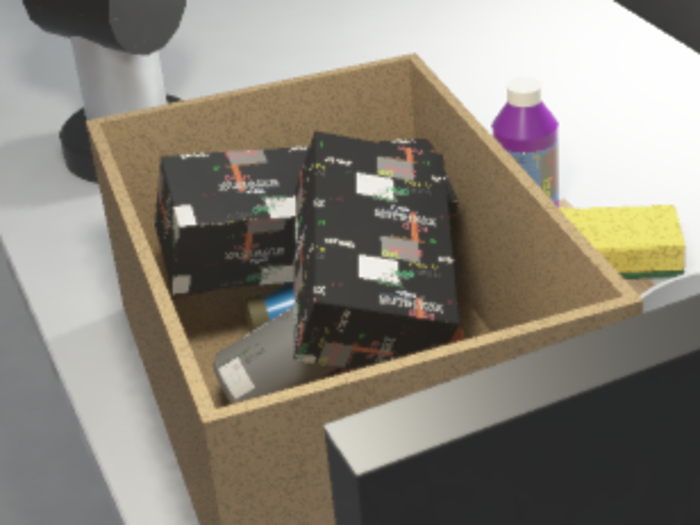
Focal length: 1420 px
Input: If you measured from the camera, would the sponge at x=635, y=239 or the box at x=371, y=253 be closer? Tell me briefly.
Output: The box, by the look of it.
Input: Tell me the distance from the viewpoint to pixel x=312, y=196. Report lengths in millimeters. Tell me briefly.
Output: Somewhere near 947 mm.
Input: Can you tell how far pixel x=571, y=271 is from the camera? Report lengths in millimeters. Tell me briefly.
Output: 891 mm.
